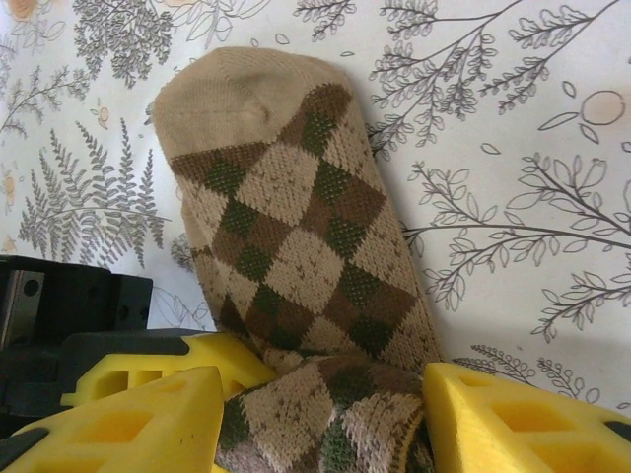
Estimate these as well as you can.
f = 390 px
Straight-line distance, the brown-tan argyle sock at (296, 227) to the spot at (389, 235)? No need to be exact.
3cm

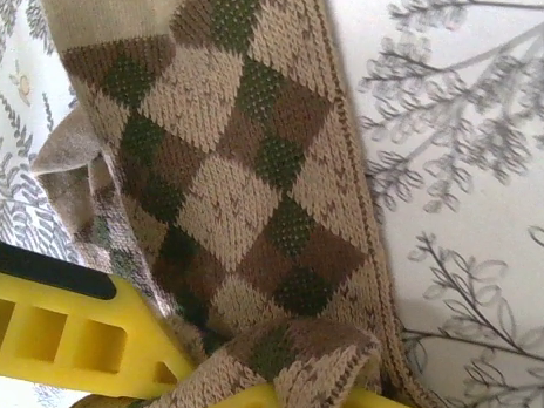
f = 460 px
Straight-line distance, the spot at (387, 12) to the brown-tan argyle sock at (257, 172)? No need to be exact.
4cm

